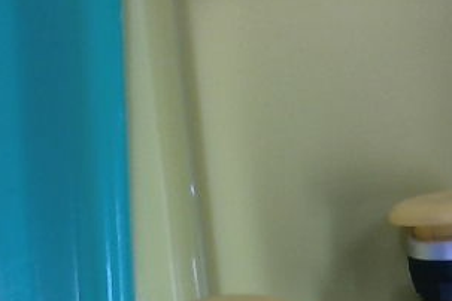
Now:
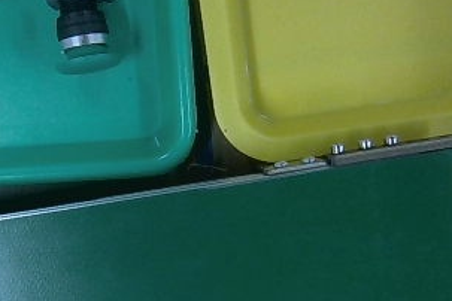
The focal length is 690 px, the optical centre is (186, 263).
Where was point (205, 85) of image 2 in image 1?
out of view
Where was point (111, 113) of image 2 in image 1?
out of view
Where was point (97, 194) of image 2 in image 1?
out of view
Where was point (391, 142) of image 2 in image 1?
out of view
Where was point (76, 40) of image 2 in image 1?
out of view
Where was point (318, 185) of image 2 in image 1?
out of view
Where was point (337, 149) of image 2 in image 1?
out of view
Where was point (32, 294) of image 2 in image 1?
out of view
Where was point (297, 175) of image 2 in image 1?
out of view
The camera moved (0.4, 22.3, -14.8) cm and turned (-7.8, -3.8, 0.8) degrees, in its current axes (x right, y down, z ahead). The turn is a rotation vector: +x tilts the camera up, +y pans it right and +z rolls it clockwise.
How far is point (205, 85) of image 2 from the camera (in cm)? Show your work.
In image 1: out of view, so can't triangulate
Depth by eye ≈ 41.7 cm
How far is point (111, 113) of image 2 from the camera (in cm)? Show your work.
In image 1: out of view, so can't triangulate
Depth by eye ≈ 42.1 cm
